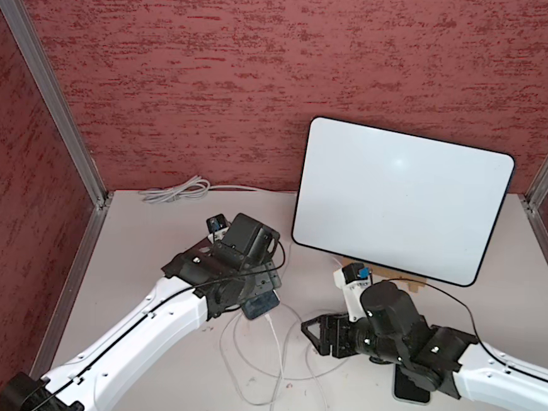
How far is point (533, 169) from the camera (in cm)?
121.1
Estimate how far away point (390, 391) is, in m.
0.892
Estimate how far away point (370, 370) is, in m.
0.920
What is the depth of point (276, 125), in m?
1.097
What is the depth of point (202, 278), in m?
0.550
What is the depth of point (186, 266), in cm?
56.2
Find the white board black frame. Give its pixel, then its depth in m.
(411, 203), 0.918 m
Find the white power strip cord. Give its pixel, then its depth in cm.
(196, 184), 122.0 cm
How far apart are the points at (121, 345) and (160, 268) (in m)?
0.122
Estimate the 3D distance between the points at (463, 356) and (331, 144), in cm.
53.6
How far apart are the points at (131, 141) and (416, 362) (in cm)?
88.1
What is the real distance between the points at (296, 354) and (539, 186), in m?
0.805
